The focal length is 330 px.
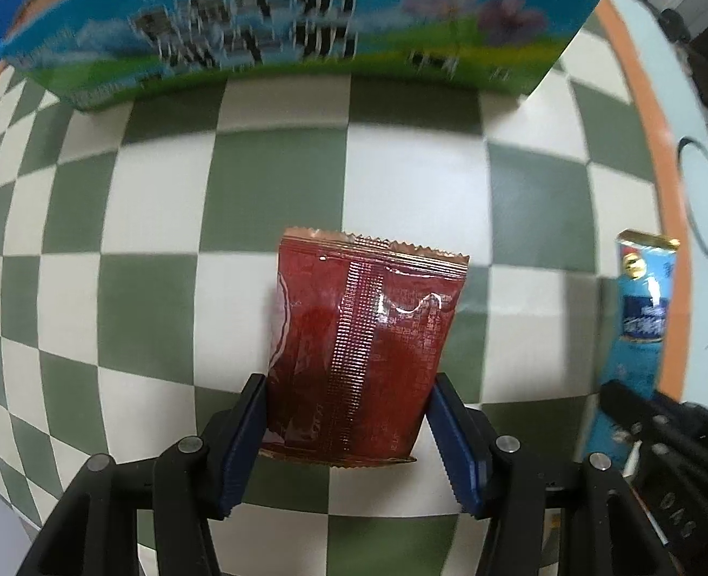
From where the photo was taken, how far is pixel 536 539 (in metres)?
0.041

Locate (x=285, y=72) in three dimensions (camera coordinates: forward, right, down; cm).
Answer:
(15.9, -3.8, -12.4)

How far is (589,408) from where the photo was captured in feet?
0.513

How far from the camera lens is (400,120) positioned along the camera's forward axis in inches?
6.47

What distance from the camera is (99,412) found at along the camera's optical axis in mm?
161

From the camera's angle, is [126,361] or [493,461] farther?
[126,361]

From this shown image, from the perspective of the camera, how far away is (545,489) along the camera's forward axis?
0.177ft

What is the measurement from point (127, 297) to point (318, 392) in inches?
5.47

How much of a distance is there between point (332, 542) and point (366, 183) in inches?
8.09

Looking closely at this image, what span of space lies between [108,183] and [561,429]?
0.323 meters

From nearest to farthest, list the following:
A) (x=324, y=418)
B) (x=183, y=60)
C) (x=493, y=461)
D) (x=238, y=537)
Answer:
(x=493, y=461) → (x=324, y=418) → (x=183, y=60) → (x=238, y=537)

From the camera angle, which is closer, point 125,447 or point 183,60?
point 183,60

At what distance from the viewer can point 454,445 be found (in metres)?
0.082

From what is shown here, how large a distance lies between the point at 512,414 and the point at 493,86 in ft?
0.608

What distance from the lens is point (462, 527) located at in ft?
0.504

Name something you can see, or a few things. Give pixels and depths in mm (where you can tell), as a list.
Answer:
- green-and-white checkered tablecloth (155,206): 165 mm
- dark red foil snack packet (363,346): 103 mm
- light blue stick sachet (639,303)

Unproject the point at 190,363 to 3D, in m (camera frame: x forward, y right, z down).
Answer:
(0.161, -0.088, 0.041)

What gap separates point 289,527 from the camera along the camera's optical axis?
156 millimetres
